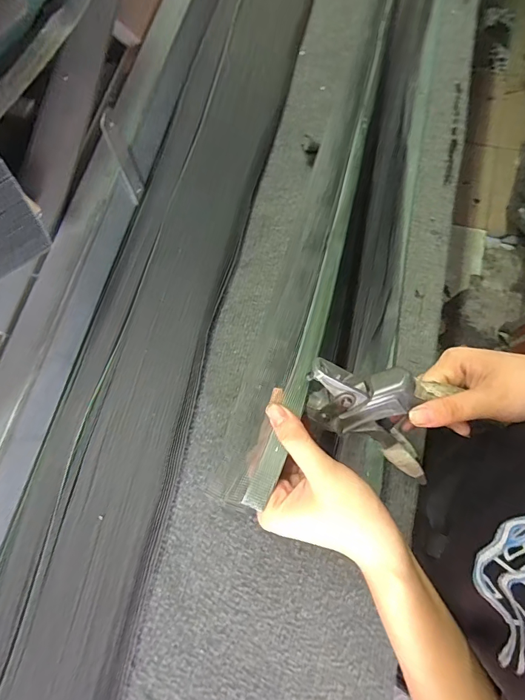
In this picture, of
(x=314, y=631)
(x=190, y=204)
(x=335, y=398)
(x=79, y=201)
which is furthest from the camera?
(x=190, y=204)

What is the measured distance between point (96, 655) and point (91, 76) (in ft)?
2.127

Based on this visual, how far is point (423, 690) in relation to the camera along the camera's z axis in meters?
0.259

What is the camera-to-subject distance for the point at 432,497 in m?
0.381

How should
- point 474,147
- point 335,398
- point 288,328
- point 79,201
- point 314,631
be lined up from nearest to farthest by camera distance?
1. point 335,398
2. point 288,328
3. point 314,631
4. point 79,201
5. point 474,147

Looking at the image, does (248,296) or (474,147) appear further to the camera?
(474,147)

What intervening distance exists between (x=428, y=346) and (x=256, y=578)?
1.036 ft

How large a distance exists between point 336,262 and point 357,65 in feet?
1.111

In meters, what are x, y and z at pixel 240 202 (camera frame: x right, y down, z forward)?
(-0.028, -0.195, 0.530)

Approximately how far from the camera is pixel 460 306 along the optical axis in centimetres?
155.2

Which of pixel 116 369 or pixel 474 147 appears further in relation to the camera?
pixel 474 147

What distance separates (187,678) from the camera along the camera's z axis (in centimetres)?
38.6

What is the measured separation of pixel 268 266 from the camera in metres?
0.511

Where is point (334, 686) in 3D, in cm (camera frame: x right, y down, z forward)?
(6.8, 31.7, 37.8)

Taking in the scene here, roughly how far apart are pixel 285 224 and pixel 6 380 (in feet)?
1.231

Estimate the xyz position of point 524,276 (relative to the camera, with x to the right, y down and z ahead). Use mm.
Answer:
(881, -246, 1352)

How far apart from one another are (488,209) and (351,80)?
1.463m

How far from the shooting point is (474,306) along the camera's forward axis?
1.547m

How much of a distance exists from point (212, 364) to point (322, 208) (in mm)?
211

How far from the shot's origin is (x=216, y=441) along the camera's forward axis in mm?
449

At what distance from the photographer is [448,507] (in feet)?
1.224

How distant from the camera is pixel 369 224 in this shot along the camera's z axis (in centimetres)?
49.8

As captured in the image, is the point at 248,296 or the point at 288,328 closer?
the point at 288,328
